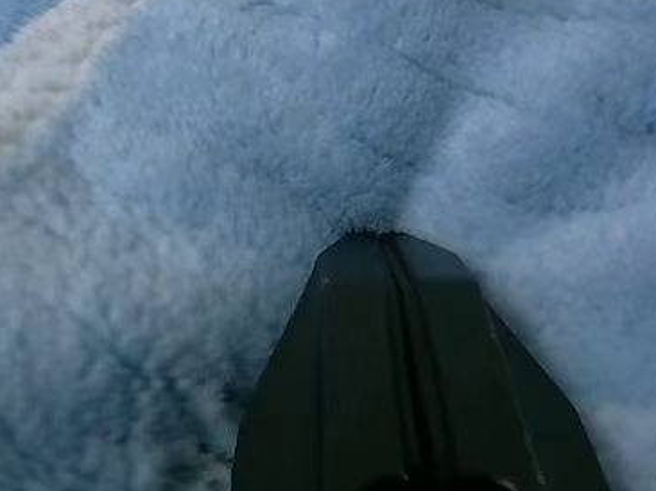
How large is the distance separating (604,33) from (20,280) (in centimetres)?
7.9

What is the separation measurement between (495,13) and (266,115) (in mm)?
35

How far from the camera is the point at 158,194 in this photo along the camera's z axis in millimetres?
86

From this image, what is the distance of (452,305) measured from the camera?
0.074 metres

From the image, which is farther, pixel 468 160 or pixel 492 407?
pixel 468 160

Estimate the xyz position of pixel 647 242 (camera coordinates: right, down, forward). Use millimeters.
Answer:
(38, 0, 85)

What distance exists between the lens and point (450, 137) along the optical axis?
0.306 ft

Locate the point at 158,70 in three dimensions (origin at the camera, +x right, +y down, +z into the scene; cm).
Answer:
(-2.2, -2.3, 9.0)

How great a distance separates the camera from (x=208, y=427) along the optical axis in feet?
0.251

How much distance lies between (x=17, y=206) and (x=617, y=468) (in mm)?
71

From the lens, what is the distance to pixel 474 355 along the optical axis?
0.071 m

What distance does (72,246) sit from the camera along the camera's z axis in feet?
0.265

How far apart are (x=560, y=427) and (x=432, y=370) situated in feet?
0.040

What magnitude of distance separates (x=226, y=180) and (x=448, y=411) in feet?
0.130

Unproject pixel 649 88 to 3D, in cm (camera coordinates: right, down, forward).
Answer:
(4.1, -2.0, 8.9)

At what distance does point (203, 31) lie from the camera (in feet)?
0.304

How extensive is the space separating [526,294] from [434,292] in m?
0.017

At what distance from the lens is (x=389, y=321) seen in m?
0.073

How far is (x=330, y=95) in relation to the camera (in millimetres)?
91

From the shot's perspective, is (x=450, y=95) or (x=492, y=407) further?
(x=450, y=95)
